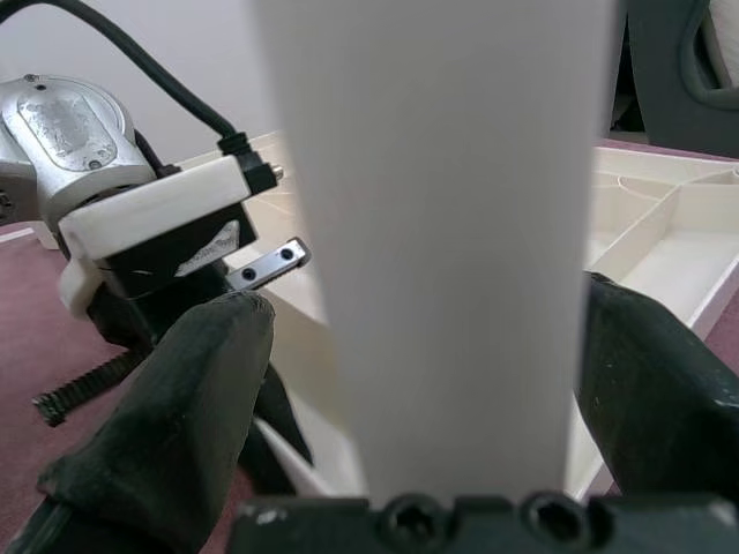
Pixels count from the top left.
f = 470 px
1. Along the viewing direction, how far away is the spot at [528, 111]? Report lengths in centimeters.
Roughly 6.2cm from the viewpoint.
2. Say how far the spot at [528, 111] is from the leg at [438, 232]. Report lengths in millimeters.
It comes to 20mm.
